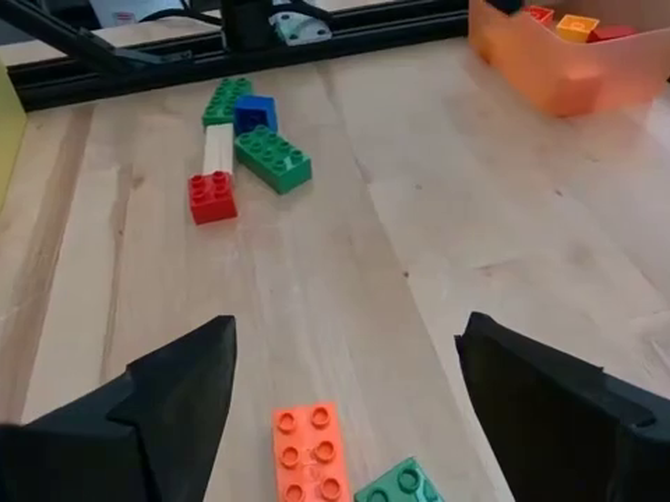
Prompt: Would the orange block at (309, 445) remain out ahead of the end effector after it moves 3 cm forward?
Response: Yes

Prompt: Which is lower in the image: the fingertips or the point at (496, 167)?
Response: The fingertips

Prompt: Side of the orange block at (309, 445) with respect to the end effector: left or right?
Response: Left

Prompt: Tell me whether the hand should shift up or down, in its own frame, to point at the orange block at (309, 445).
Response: Down

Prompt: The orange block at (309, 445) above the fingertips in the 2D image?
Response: No

